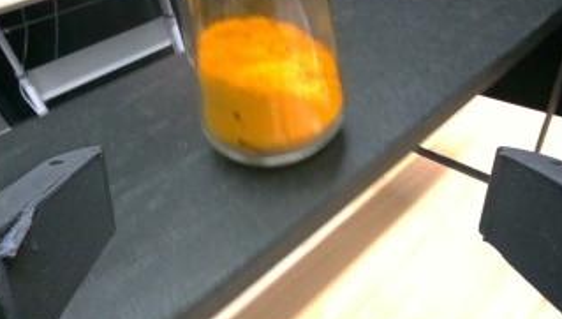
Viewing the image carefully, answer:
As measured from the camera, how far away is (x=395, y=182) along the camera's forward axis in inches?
15.16

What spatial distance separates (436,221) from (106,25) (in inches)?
70.07

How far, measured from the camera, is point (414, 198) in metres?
0.365

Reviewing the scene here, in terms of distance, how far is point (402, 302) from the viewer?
0.933ft

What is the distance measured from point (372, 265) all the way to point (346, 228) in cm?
4.5

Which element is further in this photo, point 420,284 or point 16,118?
point 16,118

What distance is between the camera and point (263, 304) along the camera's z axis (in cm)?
29.8

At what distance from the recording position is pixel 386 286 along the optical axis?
297 mm

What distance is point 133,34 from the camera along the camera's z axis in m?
1.689

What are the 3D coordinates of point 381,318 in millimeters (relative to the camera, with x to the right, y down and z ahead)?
(72, 113, 277)

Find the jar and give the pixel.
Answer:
(265, 59)

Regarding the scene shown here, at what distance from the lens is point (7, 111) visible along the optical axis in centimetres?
162.8

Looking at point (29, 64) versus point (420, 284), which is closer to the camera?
point (420, 284)

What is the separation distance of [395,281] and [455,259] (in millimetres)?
51

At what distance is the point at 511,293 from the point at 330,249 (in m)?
0.134

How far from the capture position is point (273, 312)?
0.952 feet

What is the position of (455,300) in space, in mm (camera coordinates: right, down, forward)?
(125, 101, 279)
